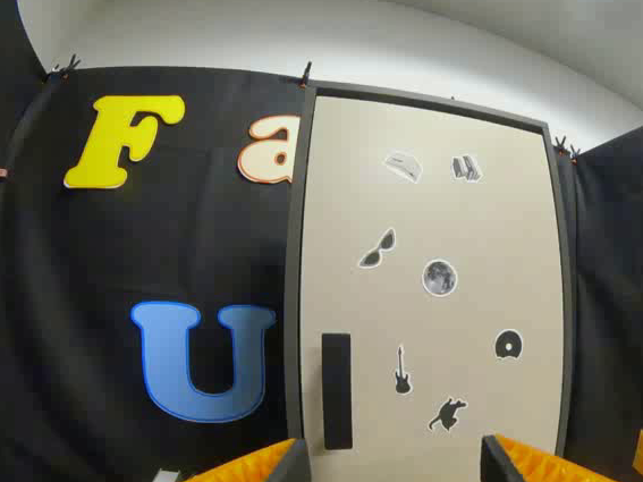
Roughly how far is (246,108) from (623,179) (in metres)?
1.24

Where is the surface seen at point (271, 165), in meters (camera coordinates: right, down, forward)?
(-0.137, -0.228, 0.940)

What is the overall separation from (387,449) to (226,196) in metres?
0.73

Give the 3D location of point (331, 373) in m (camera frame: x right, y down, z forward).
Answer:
(0.007, 0.156, 0.354)

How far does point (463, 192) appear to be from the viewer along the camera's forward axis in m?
0.45

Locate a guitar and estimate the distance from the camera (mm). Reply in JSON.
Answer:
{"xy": [400, 375], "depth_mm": 376}

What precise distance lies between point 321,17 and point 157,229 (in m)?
1.07

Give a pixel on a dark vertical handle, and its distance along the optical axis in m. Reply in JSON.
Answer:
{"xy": [338, 390], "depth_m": 0.349}

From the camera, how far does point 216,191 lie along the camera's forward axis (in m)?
0.87

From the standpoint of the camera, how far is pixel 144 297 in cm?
75.2

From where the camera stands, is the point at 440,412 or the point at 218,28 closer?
the point at 440,412

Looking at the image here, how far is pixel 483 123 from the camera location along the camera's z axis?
0.50 m

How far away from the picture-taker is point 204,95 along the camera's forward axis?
929mm

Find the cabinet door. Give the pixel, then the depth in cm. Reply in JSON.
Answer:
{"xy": [431, 332], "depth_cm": 39.4}

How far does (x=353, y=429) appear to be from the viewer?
352 mm

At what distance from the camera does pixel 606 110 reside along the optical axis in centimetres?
144.3

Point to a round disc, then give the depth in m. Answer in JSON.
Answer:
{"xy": [508, 345], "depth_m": 0.394}

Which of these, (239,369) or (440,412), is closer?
(440,412)

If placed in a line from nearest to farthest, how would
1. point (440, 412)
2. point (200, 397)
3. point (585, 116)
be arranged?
point (440, 412)
point (200, 397)
point (585, 116)

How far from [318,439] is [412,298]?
0.22 meters

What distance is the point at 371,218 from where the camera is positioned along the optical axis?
43.0 cm
